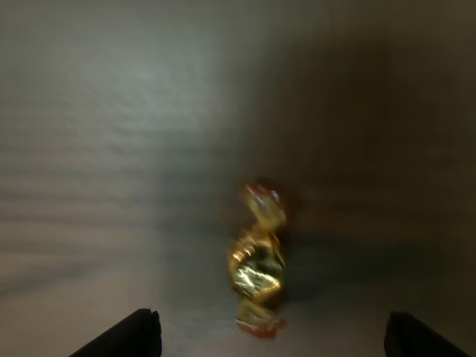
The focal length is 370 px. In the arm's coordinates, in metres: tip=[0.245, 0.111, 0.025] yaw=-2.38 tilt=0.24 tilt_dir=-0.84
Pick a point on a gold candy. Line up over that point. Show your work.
Gold candy: at (257, 262)
Where the gripper would land: (279, 264)
Error right in the picture ≈ -0.007 m
Error up in the picture ≈ 0.001 m
Picture right, in the arm's axes = (cos(yaw), sin(yaw)) = (cos(-2.38), sin(-2.38)) = (-0.724, -0.690)
Picture up, in the arm's axes = (-sin(yaw), cos(yaw)) = (0.690, -0.724)
Move = error right · picture right + error up · picture up = -0.007 · (-0.724, -0.690) + 0.001 · (0.690, -0.724) = (0.006, 0.004) m
Target = tip + move = (0.245, 0.111) + (0.006, 0.004) = (0.251, 0.115) m
Distance to move = √(0.006² + 0.004²) = 0.007 m
Lined up to begin with (within 0.02 m)? 0.007 < 0.02, so yes
